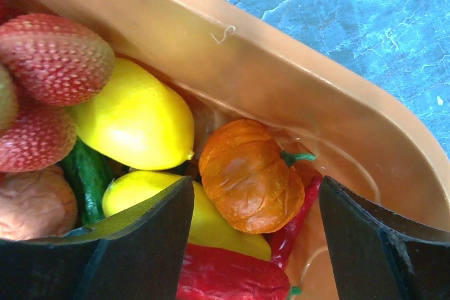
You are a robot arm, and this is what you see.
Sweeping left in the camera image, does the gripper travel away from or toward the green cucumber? toward
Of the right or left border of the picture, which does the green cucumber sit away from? right
